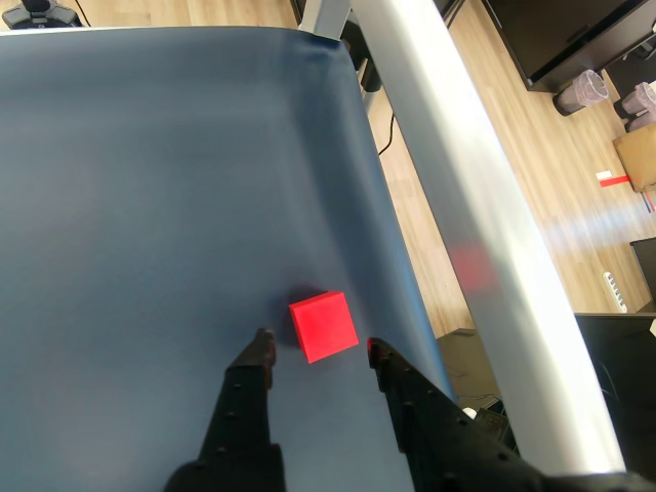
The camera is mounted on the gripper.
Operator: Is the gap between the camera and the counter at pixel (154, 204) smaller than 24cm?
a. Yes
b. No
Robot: a. Yes
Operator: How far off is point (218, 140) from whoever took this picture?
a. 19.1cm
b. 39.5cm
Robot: a. 19.1cm
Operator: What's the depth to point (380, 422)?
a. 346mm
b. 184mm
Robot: b. 184mm
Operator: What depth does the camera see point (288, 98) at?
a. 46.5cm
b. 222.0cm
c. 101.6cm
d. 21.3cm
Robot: d. 21.3cm
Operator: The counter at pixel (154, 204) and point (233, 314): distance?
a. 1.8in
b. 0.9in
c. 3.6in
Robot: c. 3.6in
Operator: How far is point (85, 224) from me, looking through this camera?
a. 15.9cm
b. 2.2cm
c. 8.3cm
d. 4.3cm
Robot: a. 15.9cm
